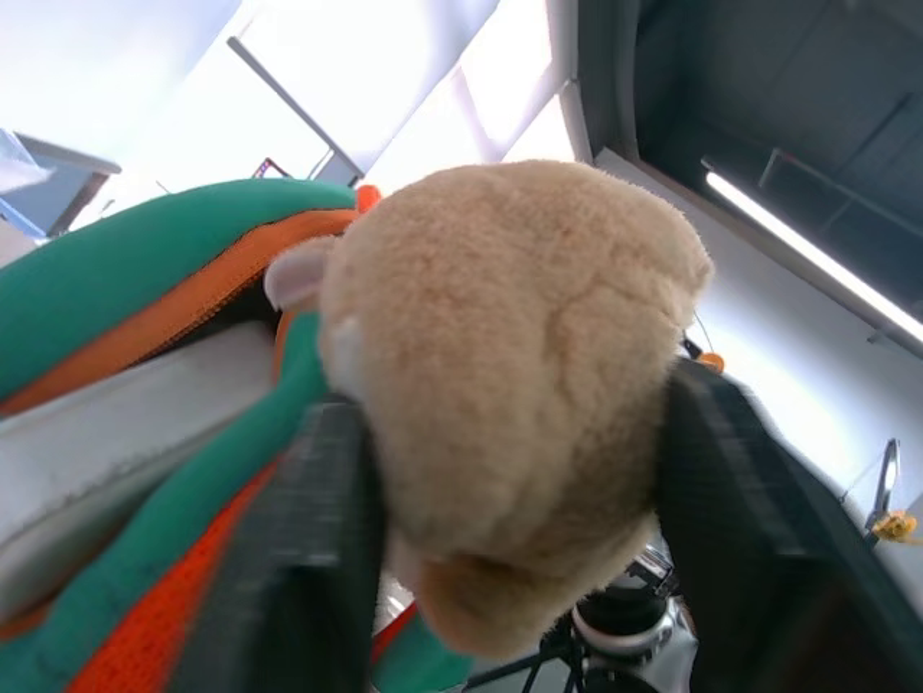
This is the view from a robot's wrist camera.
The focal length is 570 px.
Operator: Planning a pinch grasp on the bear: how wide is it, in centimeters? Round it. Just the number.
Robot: 5
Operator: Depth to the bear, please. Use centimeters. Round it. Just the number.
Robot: 7
